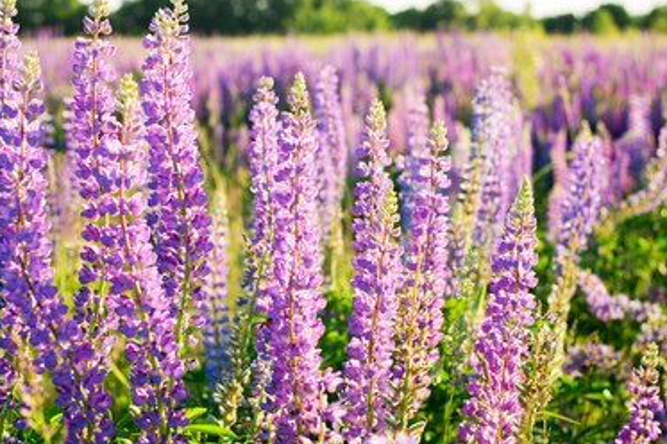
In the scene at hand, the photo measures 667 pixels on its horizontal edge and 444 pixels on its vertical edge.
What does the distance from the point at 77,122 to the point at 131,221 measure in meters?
0.26

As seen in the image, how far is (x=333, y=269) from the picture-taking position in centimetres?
375

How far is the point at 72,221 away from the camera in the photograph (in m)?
4.85

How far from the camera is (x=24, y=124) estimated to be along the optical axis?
6.67 ft

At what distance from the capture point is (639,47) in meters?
13.7

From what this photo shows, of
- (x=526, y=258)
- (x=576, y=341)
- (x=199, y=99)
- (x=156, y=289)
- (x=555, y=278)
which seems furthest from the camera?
(x=199, y=99)

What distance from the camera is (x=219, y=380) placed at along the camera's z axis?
3217mm

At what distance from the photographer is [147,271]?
79.0 inches

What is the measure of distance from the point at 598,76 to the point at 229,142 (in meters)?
4.44

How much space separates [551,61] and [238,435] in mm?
9418

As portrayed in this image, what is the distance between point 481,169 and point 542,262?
847mm

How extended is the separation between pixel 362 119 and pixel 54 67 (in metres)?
6.81

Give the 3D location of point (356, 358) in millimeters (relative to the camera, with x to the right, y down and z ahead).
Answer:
(58, 348, 2304)

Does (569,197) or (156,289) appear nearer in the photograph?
(156,289)

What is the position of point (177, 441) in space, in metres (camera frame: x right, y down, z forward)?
(-0.37, 0.52, 2.12)

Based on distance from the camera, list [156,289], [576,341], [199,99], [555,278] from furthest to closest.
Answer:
[199,99] > [576,341] > [555,278] > [156,289]

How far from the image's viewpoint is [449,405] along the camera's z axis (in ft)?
9.13

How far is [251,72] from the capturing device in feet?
38.1

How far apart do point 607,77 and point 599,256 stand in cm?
586

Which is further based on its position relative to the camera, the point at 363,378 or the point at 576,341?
the point at 576,341

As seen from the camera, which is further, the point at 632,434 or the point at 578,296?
the point at 578,296

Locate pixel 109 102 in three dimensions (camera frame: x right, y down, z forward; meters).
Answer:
(-0.53, -0.28, 2.09)

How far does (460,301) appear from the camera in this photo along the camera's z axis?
3411mm
